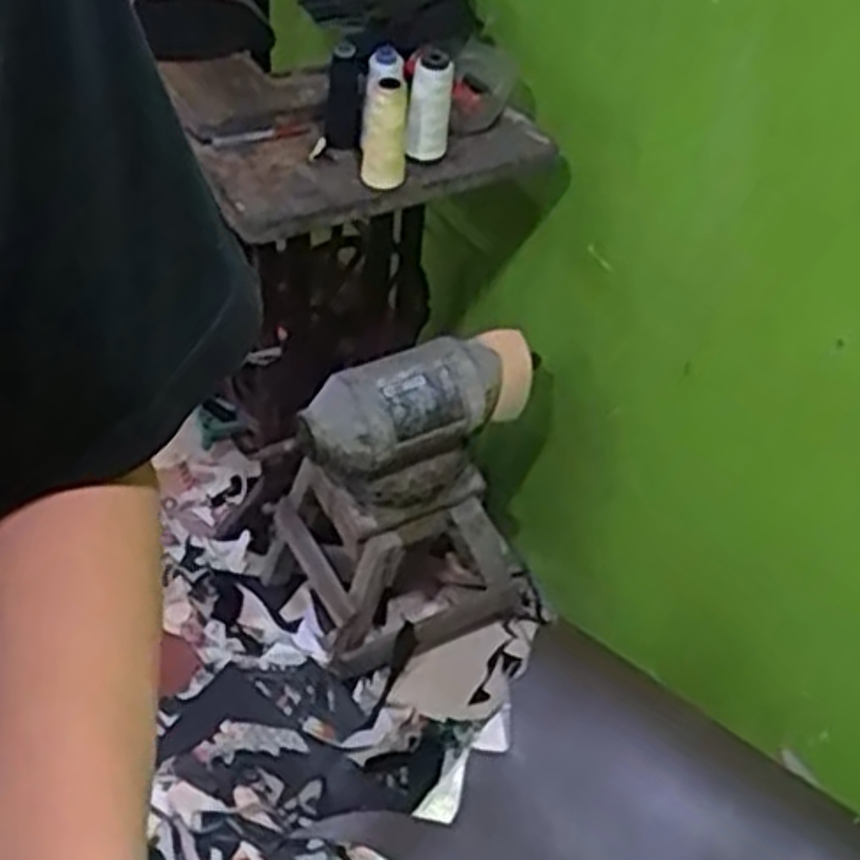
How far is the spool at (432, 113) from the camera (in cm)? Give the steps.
Opposite edges: (435, 50), (424, 163)
True size: about 12.4 cm
Size in the image = sqrt((435 - 424)^2 + (163 - 50)^2) = 114 px
Focal length: about 1090 px
Distance from the camera = focal length * true size / size in the image = 1090 * 12.4 / 114 = 118.6 cm
